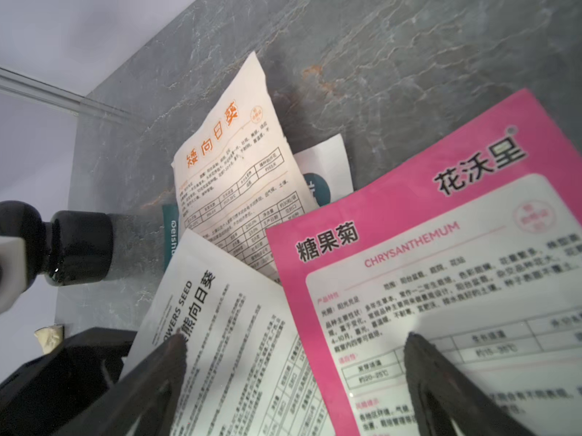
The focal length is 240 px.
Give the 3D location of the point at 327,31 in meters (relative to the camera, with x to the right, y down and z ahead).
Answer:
(0.020, -0.094, 0.130)

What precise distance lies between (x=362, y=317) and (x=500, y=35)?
11.0 centimetres

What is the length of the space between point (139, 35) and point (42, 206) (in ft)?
1.471

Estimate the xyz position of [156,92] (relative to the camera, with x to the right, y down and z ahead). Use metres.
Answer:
(-0.147, -0.129, 0.266)

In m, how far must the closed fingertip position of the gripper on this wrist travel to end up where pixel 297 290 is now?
0.028

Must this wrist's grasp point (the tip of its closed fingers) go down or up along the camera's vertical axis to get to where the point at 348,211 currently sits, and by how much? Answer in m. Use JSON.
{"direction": "up", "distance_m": 0.051}

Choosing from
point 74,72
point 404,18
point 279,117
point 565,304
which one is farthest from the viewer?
point 74,72

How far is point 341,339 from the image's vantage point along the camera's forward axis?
107 millimetres

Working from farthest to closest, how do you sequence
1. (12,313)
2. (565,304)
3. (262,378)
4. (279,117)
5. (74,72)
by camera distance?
1. (12,313)
2. (74,72)
3. (279,117)
4. (262,378)
5. (565,304)

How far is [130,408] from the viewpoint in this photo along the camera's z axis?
6.9cm

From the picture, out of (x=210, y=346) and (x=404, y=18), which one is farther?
(x=210, y=346)

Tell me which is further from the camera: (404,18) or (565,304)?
(404,18)

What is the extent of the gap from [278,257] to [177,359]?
0.058 metres

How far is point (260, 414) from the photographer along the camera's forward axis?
0.123 m

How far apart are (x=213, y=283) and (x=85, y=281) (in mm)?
288

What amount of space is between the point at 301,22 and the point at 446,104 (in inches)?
3.87

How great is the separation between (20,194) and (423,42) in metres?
0.737

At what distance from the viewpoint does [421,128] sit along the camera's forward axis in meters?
0.098

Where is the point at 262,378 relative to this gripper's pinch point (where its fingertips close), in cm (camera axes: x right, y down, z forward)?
(-1.6, 2.7, 3.0)

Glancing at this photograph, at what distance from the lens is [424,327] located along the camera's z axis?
8.7cm

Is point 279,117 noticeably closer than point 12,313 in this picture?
Yes

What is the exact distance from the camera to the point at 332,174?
0.120 meters

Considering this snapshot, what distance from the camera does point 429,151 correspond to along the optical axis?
0.315 feet

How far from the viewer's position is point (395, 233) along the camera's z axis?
0.329 feet

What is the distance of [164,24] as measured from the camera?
0.933 ft

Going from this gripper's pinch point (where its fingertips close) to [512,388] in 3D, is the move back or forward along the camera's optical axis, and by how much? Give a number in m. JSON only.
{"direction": "back", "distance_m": 0.024}

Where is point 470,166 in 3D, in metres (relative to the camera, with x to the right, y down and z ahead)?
(0.064, -0.017, 0.087)
